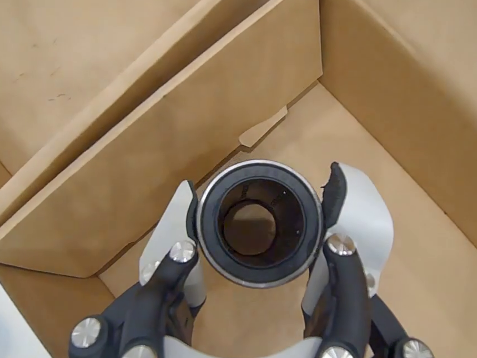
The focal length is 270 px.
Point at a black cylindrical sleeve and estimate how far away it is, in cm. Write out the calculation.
Location: (259, 265)
Endpoints: (260, 160), (260, 288)
Span in the image = 288 - 160 = 128 px
Physical span ≈ 5.0 cm
Distance = focal length · physical span / span in the image = 270 · 5.0 / 128 = 10.5 cm
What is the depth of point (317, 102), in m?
0.180
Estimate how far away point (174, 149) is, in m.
0.138
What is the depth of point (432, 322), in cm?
16.4
